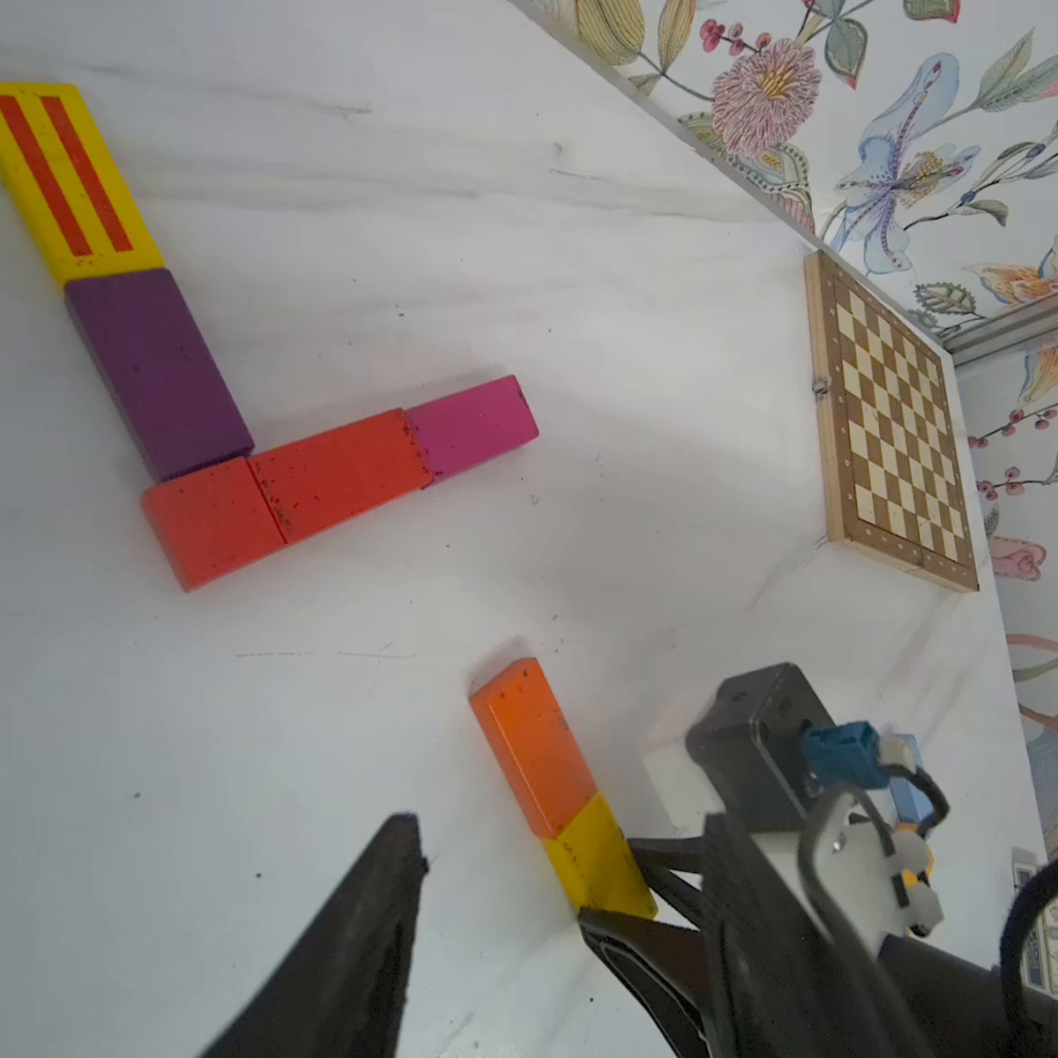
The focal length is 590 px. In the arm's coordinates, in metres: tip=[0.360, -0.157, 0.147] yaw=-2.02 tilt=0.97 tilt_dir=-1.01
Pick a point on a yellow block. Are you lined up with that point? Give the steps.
Yellow block: pixel (39, 134)
Spot straight below the gripper: (315, 783)
Gap right in the image ≈ -0.105 m
Gap up in the image ≈ 0.175 m
Image right, in the arm's axes = (cos(yaw), sin(yaw)) = (cos(-2.02), sin(-2.02)) = (-0.434, -0.901)
Image up, in the arm's axes = (-sin(yaw), cos(yaw)) = (0.901, -0.434)
Move = gap right · image right + gap up · image up = -0.105 · (-0.434, -0.901) + 0.175 · (0.901, -0.434) = (0.203, 0.019) m
Goal = tip + move = (0.360, -0.157) + (0.203, 0.019) = (0.563, -0.138) m
Length of the move = √(0.203² + 0.019²) = 0.204 m
Lined up (within 0.02 m)? 0.204 ≥ 0.02, so no
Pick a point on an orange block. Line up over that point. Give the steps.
Orange block: pixel (515, 707)
Spot straight below the gripper: (315, 783)
Gap right in the image ≈ 0.067 m
Gap up in the image ≈ 0.024 m
Image right, in the arm's axes = (cos(yaw), sin(yaw)) = (cos(-2.02), sin(-2.02)) = (-0.434, -0.901)
Image up, in the arm's axes = (-sin(yaw), cos(yaw)) = (0.901, -0.434)
Move = gap right · image right + gap up · image up = 0.067 · (-0.434, -0.901) + 0.024 · (0.901, -0.434) = (-0.007, -0.071) m
Goal = tip + move = (0.360, -0.157) + (-0.007, -0.071) = (0.353, -0.228) m
Length of the move = √((-0.007)² + (-0.071)²) = 0.071 m
Lined up before moving (within 0.02 m)? 0.071 ≥ 0.02, so no
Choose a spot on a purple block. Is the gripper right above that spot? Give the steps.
Purple block: pixel (133, 317)
Spot straight below the gripper: (315, 783)
Gap right in the image ≈ -0.074 m
Gap up in the image ≈ 0.129 m
Image right, in the arm's axes = (cos(yaw), sin(yaw)) = (cos(-2.02), sin(-2.02)) = (-0.434, -0.901)
Image up, in the arm's axes = (-sin(yaw), cos(yaw)) = (0.901, -0.434)
Move = gap right · image right + gap up · image up = -0.074 · (-0.434, -0.901) + 0.129 · (0.901, -0.434) = (0.148, 0.011) m
Goal = tip + move = (0.360, -0.157) + (0.148, 0.011) = (0.508, -0.146) m
Length of the move = √(0.148² + 0.011²) = 0.148 m
Lined up (within 0.02 m)? 0.148 ≥ 0.02, so no
